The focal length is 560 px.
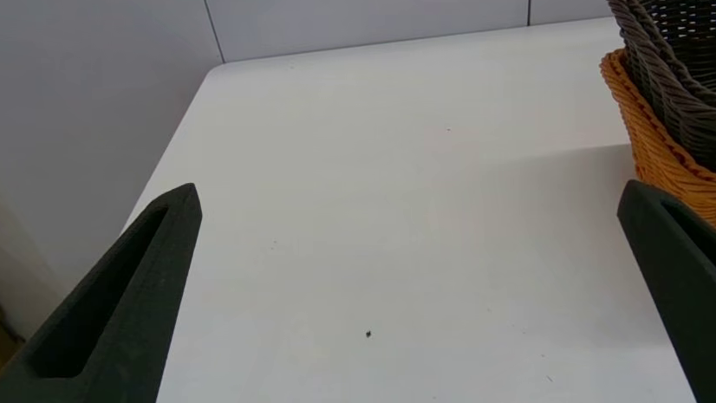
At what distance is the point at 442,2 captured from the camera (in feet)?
2.267

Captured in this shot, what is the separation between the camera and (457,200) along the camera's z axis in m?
0.460

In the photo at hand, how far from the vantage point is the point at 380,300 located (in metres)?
0.387

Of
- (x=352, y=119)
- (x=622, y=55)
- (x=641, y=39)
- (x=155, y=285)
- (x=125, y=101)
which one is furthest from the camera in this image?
(x=125, y=101)

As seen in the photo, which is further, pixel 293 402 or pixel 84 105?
pixel 84 105

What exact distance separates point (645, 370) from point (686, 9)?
0.303 m

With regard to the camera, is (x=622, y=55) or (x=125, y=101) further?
(x=125, y=101)

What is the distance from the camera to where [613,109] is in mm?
533

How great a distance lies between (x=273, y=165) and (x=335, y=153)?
61 millimetres

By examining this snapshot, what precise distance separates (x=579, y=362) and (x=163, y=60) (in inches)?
25.36

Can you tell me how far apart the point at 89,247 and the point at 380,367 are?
81.1 centimetres

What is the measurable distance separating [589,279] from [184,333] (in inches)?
11.11

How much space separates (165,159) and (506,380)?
40.7 cm

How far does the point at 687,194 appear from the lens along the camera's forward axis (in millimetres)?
317

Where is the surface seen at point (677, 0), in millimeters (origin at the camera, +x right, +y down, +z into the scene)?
(256, -161, 443)

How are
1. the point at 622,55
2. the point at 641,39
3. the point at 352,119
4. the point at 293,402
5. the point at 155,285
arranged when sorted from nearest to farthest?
the point at 155,285
the point at 293,402
the point at 641,39
the point at 622,55
the point at 352,119

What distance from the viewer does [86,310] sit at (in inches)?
3.44

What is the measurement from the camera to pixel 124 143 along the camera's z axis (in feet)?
2.770

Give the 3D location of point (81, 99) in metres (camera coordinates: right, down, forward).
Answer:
(-0.387, -0.143, 0.801)

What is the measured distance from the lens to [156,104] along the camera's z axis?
79.7cm

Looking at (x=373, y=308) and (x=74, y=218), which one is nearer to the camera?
(x=373, y=308)

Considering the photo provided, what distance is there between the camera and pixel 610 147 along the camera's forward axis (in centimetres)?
48.7

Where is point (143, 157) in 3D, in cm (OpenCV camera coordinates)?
(-32.3, -6.6, 85.8)
